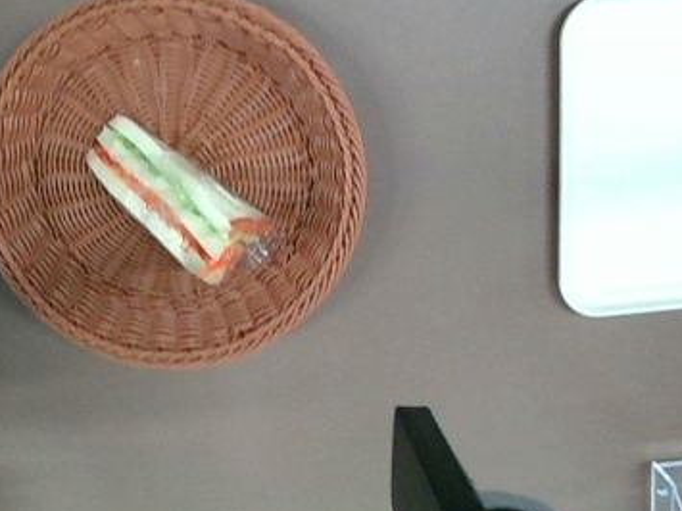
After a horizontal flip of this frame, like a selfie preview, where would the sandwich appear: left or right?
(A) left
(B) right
(B)
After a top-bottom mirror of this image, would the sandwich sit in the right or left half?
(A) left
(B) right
(A)
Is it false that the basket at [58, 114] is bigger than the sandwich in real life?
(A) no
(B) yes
(A)
